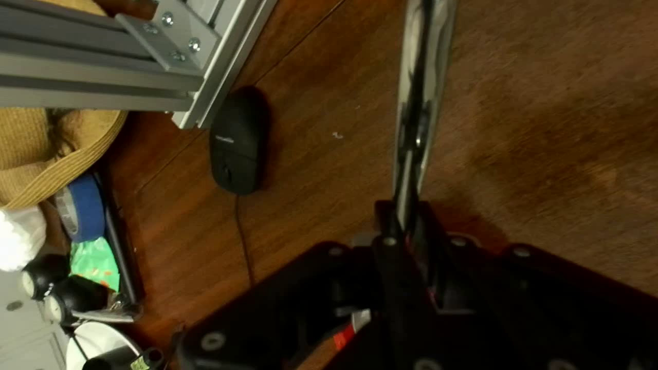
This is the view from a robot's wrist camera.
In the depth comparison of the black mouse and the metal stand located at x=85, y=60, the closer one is the metal stand.
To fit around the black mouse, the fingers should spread 54 mm.
